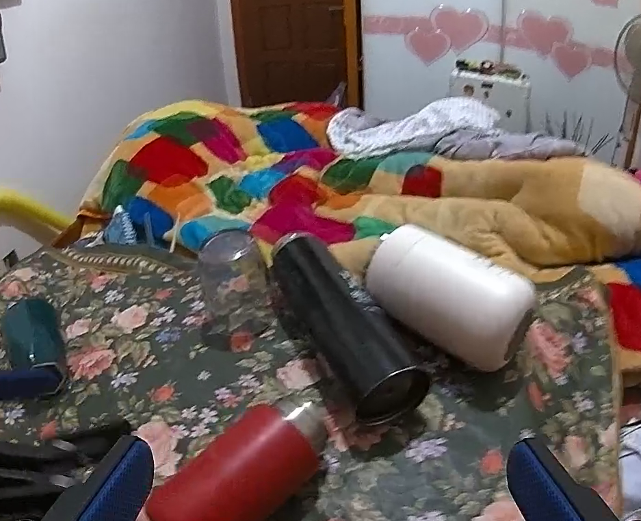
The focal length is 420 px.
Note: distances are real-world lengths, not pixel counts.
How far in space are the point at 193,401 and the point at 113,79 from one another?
6.392 ft

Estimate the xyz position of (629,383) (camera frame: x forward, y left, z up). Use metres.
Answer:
(0.481, -0.454, -0.161)

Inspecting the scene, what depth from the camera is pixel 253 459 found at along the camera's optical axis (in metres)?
0.232

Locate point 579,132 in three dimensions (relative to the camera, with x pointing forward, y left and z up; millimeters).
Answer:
(1860, -1336, 723)

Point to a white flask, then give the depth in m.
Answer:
(449, 296), 0.318 m

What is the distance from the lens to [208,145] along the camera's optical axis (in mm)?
944

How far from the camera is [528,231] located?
2.084 feet

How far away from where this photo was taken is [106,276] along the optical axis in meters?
0.522

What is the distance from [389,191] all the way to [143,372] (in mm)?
608

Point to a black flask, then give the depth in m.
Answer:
(347, 330), 0.311 m

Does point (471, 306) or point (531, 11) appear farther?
point (531, 11)

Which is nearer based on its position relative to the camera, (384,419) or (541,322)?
(384,419)

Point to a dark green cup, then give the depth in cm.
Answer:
(32, 330), 34.6 cm

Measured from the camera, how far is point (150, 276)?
1.659ft

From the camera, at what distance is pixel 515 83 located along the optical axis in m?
1.587

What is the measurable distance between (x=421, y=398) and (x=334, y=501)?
0.338 ft

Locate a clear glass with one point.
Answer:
(234, 282)

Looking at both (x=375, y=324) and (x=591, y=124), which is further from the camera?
(x=591, y=124)

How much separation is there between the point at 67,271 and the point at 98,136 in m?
1.255

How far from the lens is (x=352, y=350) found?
296mm

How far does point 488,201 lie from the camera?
68.4 centimetres
